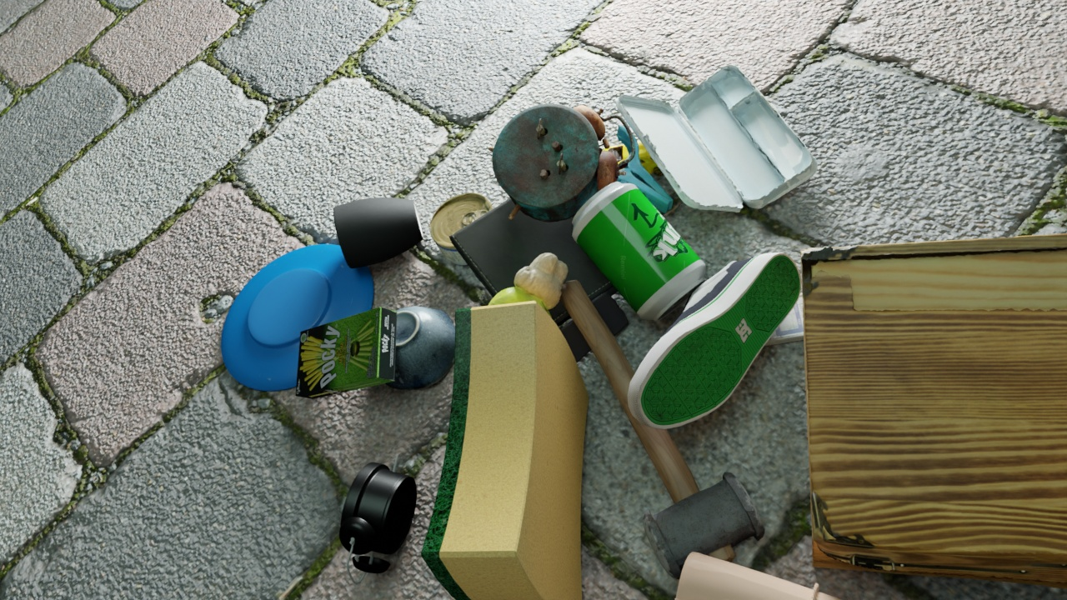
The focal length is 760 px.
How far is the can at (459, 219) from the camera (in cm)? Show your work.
Endpoints: (476, 193), (444, 261)
Actual span ≈ 9.5 cm
Apparent span = sqrt((476 - 444)^2 + (261 - 193)^2) = 75 px
Distance from the camera = focal length * actual span / apparent span = 760 * 9.5 / 75 = 96.3 cm
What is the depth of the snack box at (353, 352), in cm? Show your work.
Endpoints: (298, 353), (395, 353)
Actual span ≈ 11.2 cm
Apparent span = 395 - 298 = 97 px
Distance from the camera = focal length * actual span / apparent span = 760 * 11.2 / 97 = 87.8 cm
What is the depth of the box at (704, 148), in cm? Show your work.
Endpoints: (618, 99), (815, 170)
Actual span ≈ 24.8 cm
Apparent span = sqrt((815 - 618)^2 + (170 - 99)^2) = 209 px
Distance from the camera = focal length * actual span / apparent span = 760 * 24.8 / 209 = 90.2 cm
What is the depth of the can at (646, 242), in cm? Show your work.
Endpoints: (592, 196), (680, 299)
Actual span ≈ 14.5 cm
Apparent span = sqrt((680 - 592)^2 + (299 - 196)^2) = 135 px
Distance from the camera = focal length * actual span / apparent span = 760 * 14.5 / 135 = 81.6 cm
